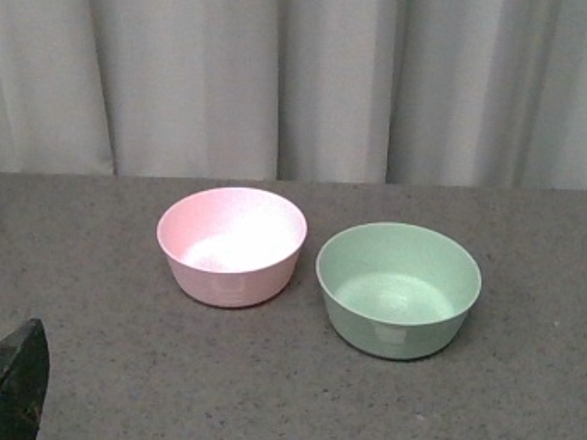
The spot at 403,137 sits 71.6 cm from the camera.
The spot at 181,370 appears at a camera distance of 47.6 cm.
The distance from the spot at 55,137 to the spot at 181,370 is 32.2 cm.
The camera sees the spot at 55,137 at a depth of 67.8 cm.
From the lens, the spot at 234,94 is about 65.1 cm away.
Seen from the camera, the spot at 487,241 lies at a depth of 62.1 cm.
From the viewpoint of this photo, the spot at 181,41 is 62.4 cm away.
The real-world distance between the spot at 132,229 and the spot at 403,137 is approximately 29.6 cm.
